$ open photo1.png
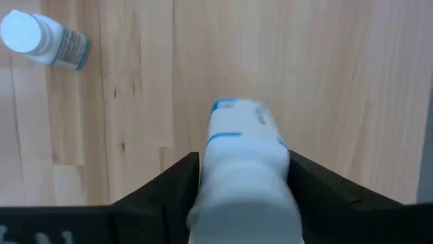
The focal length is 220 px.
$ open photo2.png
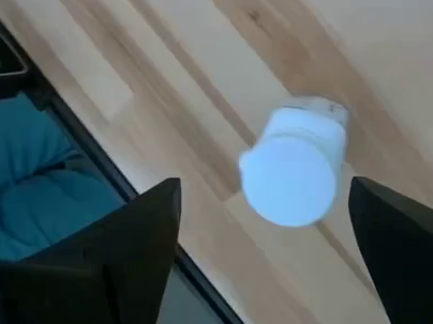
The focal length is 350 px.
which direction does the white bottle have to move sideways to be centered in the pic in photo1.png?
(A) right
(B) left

(A)

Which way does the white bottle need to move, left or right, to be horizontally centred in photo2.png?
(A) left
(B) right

(A)

